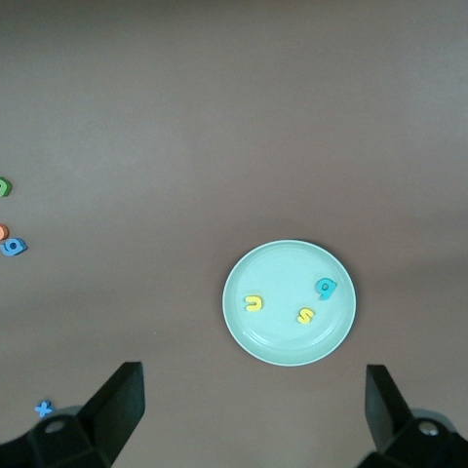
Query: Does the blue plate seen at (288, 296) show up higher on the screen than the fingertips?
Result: Yes.
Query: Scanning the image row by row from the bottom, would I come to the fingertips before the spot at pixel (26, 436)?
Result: No.
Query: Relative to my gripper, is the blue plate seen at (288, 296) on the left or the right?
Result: Right.
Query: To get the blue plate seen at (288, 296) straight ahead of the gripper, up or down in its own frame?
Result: Down.
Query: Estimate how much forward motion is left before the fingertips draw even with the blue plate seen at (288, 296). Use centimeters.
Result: About 40.9cm.
